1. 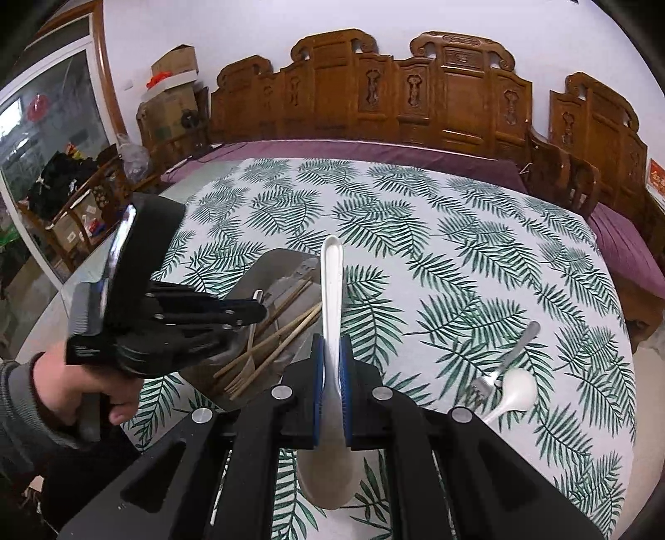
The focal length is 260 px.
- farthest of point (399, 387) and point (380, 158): point (380, 158)
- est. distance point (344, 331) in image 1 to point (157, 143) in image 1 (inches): 78.9
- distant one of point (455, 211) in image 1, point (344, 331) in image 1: point (455, 211) in image 1
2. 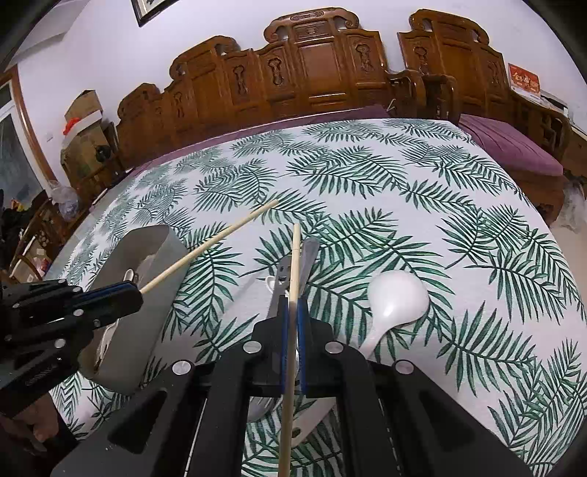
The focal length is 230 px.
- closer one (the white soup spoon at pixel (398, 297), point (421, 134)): white soup spoon at pixel (398, 297)
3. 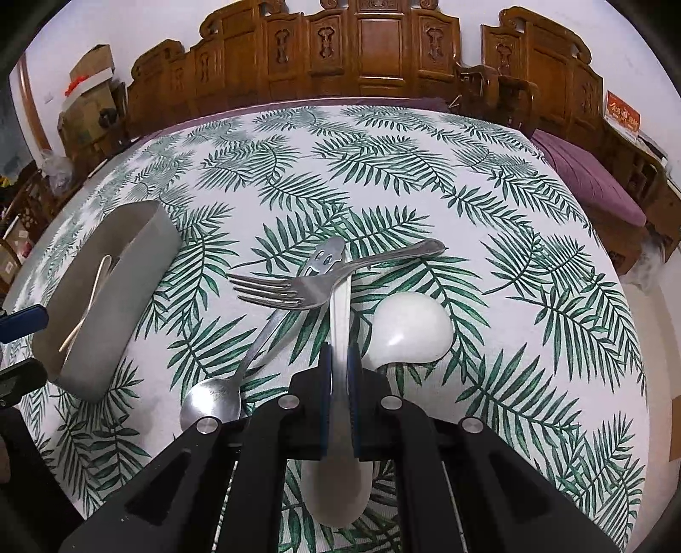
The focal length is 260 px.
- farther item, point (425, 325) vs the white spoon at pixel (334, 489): point (425, 325)
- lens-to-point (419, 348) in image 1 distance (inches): 10.8
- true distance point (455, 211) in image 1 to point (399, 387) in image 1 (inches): 14.7
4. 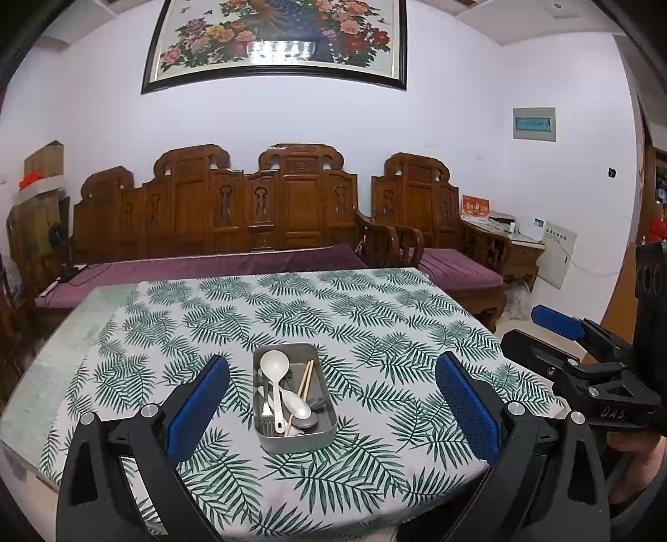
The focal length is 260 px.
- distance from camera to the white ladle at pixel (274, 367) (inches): 18.1
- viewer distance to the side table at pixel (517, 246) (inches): 54.9
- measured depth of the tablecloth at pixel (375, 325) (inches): 25.7
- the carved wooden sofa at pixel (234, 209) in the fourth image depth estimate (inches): 55.4
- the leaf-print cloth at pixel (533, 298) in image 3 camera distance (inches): 6.9
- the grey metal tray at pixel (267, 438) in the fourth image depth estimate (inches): 11.7
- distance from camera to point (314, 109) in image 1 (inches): 48.4
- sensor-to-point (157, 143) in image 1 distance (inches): 54.2
